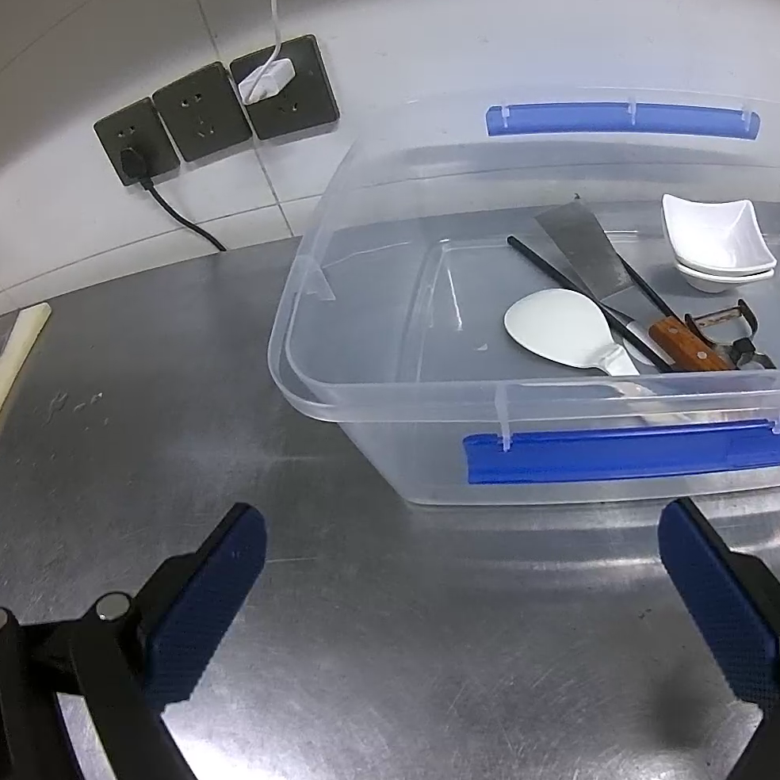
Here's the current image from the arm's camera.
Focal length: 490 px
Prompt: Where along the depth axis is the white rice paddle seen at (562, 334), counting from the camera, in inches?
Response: 13.7

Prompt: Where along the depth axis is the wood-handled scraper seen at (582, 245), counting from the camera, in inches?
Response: 15.8

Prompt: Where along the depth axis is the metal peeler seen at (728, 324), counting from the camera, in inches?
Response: 13.3

